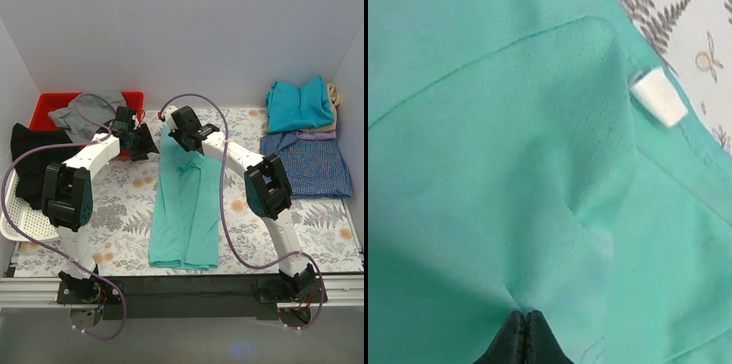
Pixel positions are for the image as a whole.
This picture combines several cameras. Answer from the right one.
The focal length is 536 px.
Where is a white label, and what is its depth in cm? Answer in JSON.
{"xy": [656, 98], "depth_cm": 23.6}
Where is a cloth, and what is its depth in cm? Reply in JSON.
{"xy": [503, 220], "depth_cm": 16.1}
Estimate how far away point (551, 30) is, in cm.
17.4
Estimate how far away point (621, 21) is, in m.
0.231
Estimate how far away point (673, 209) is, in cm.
24.6
